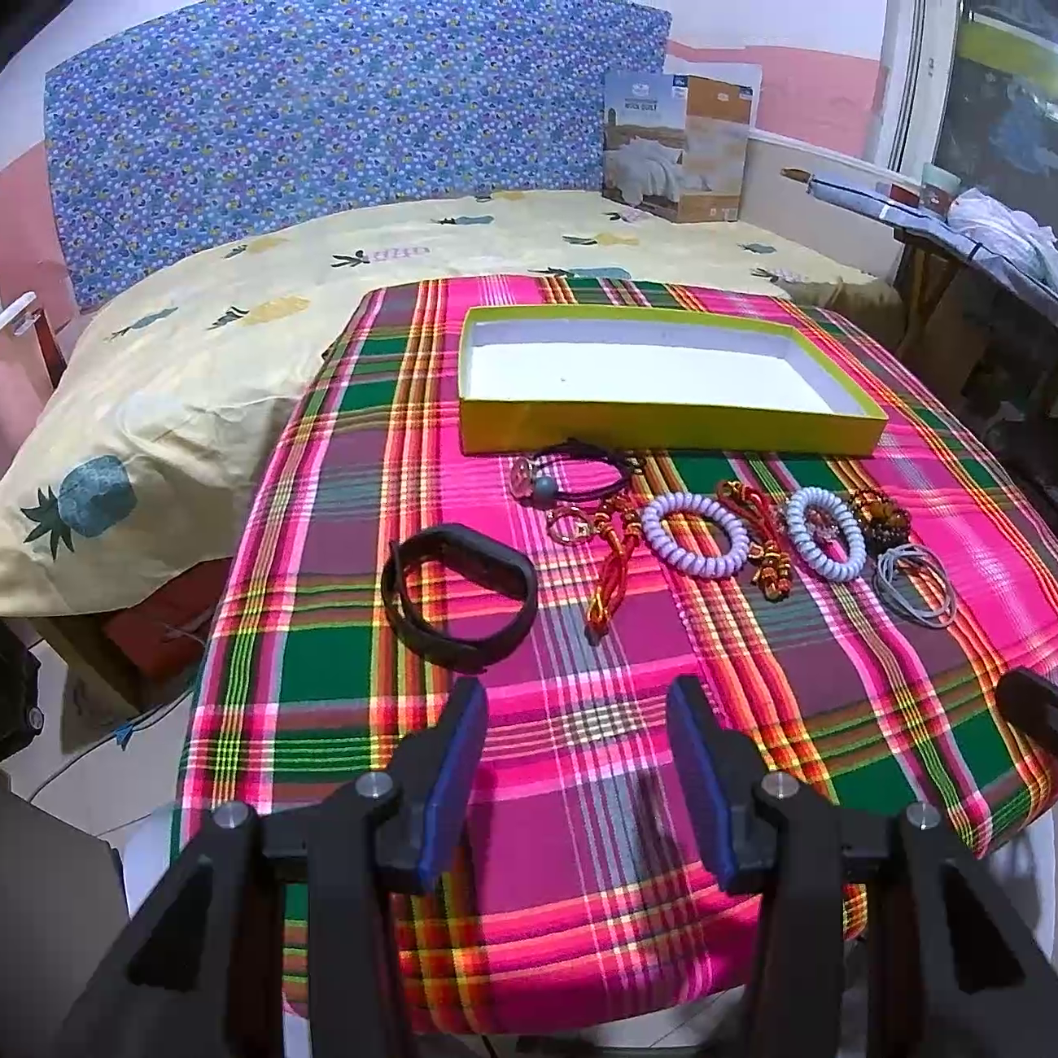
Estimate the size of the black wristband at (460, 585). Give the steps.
True size ~ 5.5 cm
Edge pixels: (425, 658), (485, 535)
Apparent size = sqrt((485 - 425)**2 + (658 - 535)**2) = 137 px
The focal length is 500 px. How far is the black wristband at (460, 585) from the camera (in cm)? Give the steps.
Distance from the camera = focal length * true size / apparent size = 500 * 5.5 / 137 = 20.1 cm
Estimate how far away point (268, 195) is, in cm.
88.1
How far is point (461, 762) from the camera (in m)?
0.090
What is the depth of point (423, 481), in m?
0.246
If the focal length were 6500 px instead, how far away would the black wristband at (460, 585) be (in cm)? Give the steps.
Distance from the camera = focal length * true size / apparent size = 6500 * 5.5 / 137 = 260.9 cm
